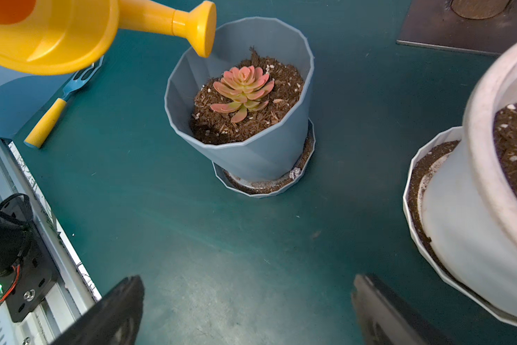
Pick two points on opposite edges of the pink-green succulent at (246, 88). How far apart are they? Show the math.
Physical size ≈ 6.8 cm
Edge pixels: (211, 108), (269, 75)
Apparent size = √((269 − 211)² + (108 − 75)²) = 67 px
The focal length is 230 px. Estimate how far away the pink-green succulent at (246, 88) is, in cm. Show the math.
Depth = focal length × physical size ÷ apparent size = 230 × 6.8 ÷ 67 = 23.3 cm
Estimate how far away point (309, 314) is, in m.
0.230
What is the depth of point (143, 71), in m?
0.472
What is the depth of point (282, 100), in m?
0.234
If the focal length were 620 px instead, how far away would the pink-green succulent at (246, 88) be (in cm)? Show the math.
Depth = focal length × physical size ÷ apparent size = 620 × 6.8 ÷ 67 = 62.9 cm
